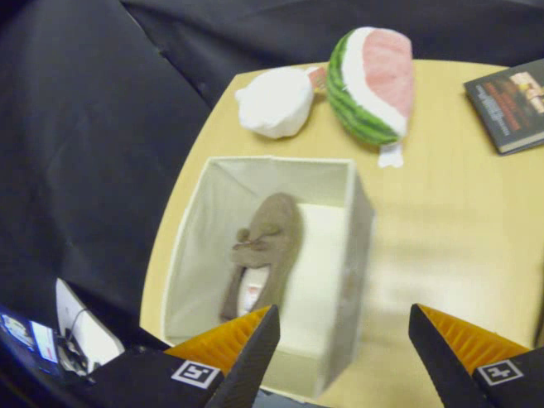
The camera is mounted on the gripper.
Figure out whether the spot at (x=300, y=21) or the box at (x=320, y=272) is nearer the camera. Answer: The box at (x=320, y=272).
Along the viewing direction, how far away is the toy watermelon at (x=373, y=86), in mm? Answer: 341 millimeters.
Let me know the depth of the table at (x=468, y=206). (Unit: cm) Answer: 31.2 centimeters.
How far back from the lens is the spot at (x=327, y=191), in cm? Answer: 34.1 centimeters.
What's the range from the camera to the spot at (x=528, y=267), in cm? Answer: 22.8 centimeters.
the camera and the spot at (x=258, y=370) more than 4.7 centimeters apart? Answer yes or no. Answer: Yes.
